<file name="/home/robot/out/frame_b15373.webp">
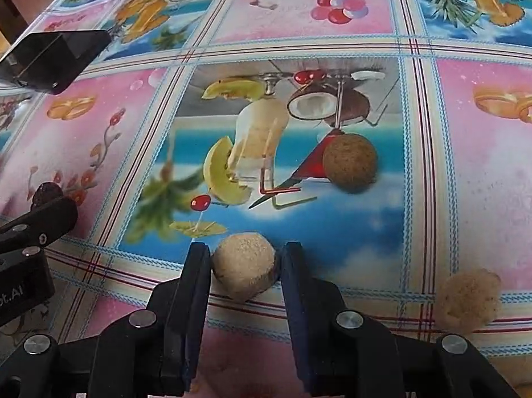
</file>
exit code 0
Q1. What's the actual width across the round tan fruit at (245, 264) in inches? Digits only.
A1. 0.9

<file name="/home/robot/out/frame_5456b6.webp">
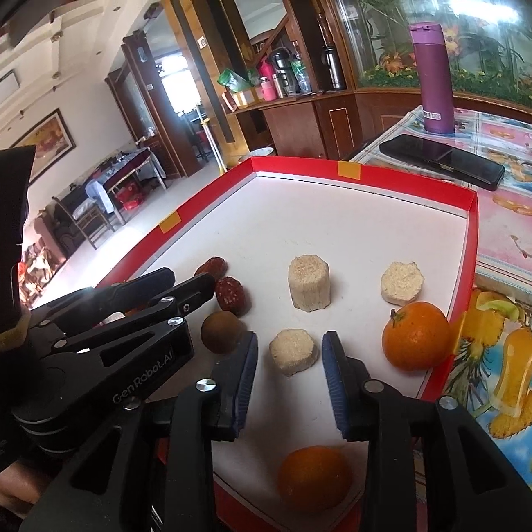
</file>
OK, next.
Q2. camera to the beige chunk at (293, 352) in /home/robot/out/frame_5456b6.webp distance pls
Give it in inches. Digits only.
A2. 4.8

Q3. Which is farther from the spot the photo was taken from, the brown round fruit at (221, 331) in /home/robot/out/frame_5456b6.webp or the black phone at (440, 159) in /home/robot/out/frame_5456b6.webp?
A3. black phone

